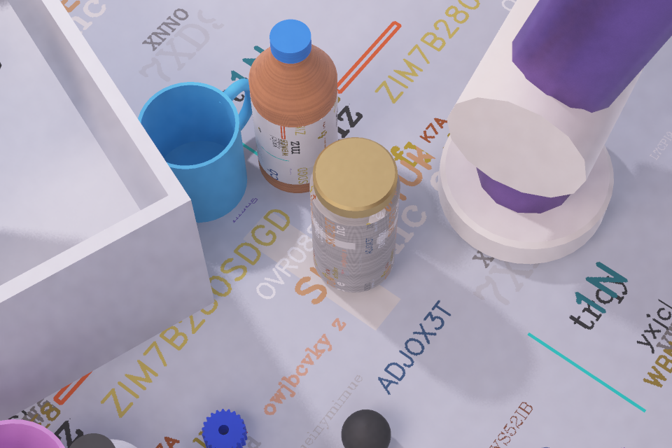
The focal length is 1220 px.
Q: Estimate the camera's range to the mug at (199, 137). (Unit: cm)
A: Approximately 103.3 centimetres.
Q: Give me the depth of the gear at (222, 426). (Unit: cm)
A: Approximately 91.0 centimetres.
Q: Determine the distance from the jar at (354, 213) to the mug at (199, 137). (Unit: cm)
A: Approximately 22.7 centimetres.
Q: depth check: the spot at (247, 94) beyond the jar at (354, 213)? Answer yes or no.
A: Yes.
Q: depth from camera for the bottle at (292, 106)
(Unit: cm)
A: Approximately 90.8 centimetres.
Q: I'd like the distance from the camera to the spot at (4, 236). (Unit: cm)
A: Approximately 99.8 centimetres.
